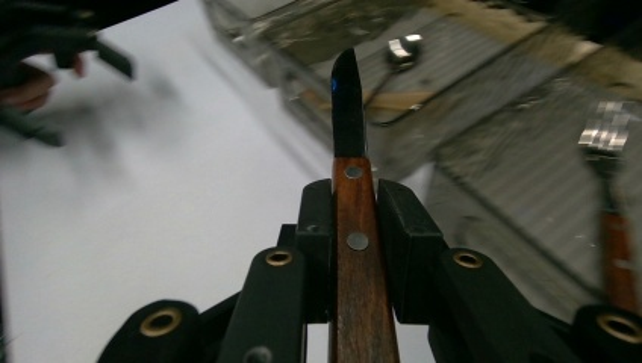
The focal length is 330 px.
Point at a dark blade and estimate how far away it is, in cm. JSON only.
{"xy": [347, 106], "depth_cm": 13.4}
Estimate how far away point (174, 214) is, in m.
0.27
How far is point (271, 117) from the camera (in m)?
0.32
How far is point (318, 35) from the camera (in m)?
0.34
